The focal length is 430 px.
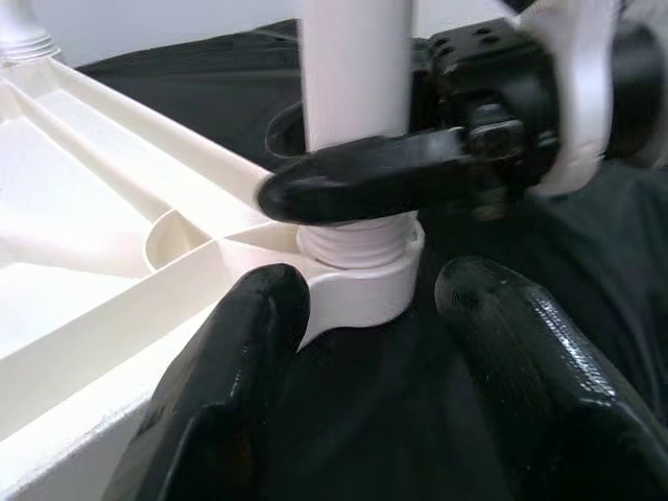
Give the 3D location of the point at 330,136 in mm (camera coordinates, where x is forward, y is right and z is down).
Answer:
(123, -2, -33)

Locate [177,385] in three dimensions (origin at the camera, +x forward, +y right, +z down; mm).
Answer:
(59, -22, 19)

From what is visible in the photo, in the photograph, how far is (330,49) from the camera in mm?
110

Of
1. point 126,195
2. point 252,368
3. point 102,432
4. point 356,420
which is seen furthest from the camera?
point 126,195

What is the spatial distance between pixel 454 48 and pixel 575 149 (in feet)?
0.154

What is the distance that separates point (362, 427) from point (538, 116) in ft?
0.354

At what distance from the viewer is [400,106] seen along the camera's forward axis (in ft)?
0.403

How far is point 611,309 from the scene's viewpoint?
17.4 centimetres

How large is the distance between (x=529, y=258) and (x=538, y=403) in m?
0.151

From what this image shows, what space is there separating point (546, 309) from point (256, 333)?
0.047 meters

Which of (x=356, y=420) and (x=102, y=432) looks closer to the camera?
(x=102, y=432)

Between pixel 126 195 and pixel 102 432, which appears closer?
pixel 102 432

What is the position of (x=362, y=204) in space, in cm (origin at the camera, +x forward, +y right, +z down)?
(11.2, 0.7, -1.2)

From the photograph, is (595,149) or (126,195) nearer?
(595,149)

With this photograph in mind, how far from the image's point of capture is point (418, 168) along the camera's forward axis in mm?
111

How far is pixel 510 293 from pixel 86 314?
0.104 meters

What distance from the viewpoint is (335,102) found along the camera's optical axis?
0.118m

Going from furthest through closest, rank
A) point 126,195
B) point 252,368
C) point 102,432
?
point 126,195 → point 102,432 → point 252,368

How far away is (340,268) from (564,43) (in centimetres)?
9.0

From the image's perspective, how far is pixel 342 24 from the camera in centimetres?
10.5

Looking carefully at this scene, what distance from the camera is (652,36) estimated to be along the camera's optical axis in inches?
4.64

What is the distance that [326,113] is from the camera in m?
0.120

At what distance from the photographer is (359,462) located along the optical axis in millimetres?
131
